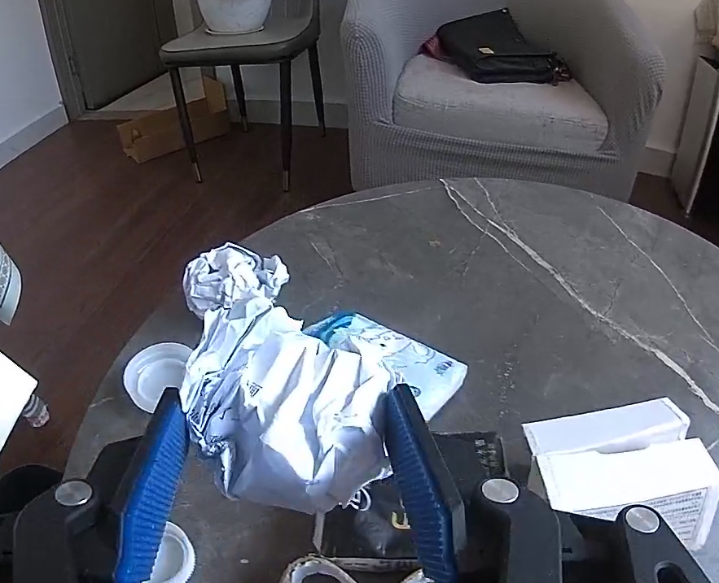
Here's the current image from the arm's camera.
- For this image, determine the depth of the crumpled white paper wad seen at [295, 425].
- 0.4 feet
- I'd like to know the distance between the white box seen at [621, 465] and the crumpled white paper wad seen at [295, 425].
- 0.4 feet
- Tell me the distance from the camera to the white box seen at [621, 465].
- 0.5 feet
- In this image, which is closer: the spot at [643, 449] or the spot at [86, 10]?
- The spot at [643, 449]
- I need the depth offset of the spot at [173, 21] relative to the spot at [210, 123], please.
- 2.5 feet
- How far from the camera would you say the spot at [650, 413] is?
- 0.6 feet
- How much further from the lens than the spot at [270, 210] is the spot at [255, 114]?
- 1.4 feet
